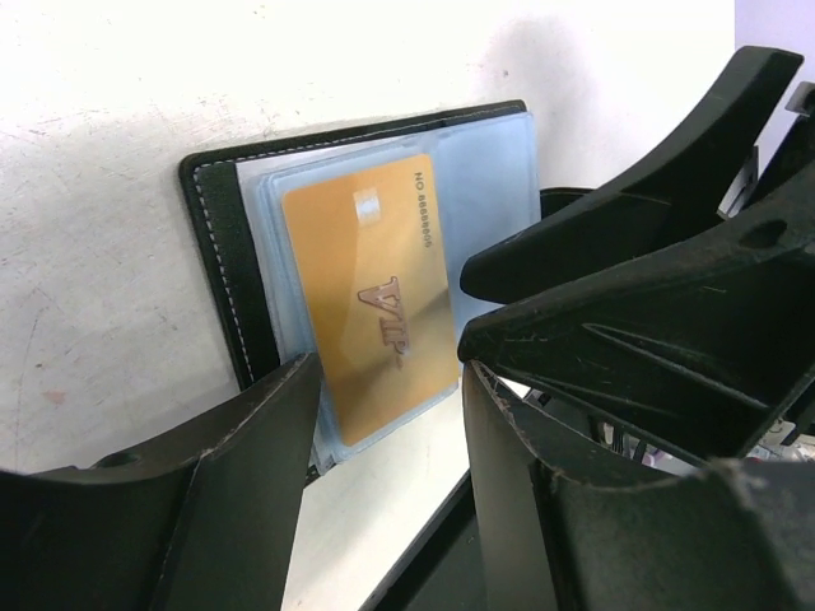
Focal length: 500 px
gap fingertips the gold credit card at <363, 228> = 4cm
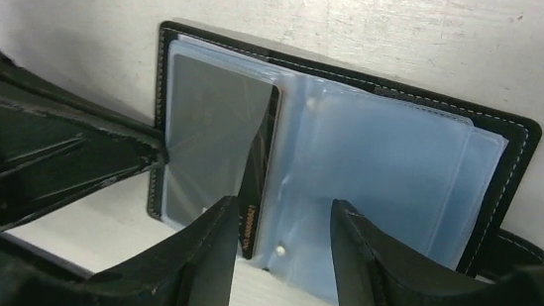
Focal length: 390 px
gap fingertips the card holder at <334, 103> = 4cm
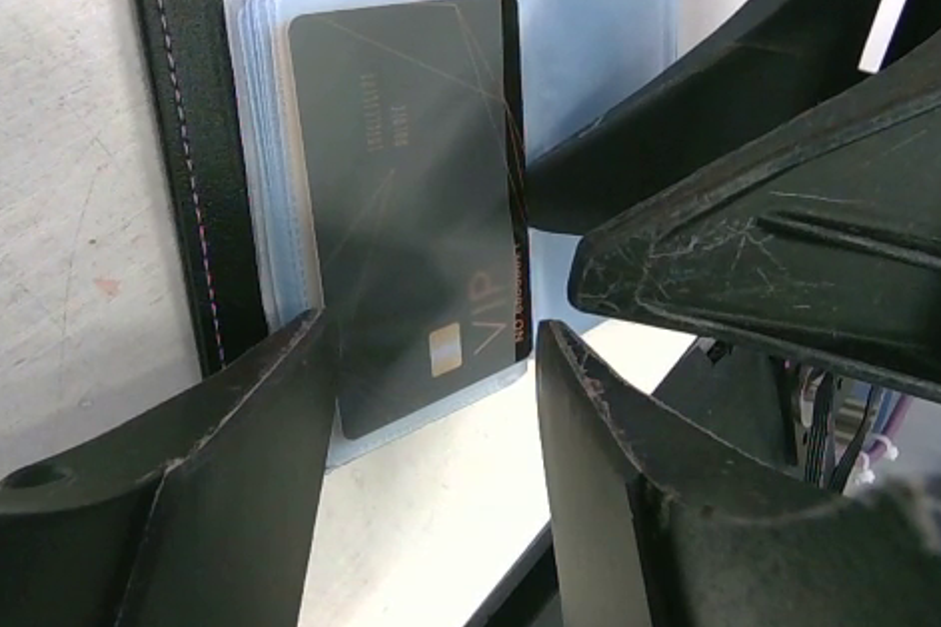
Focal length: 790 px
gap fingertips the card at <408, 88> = 5cm
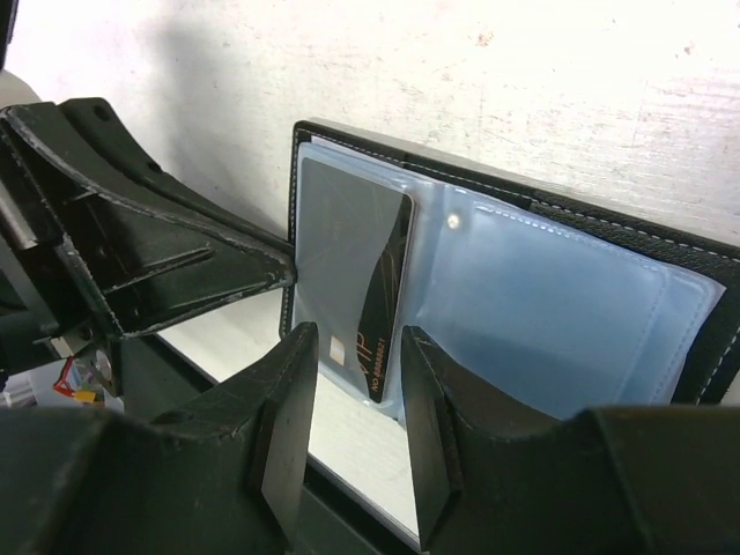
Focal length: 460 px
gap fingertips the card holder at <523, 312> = 5cm
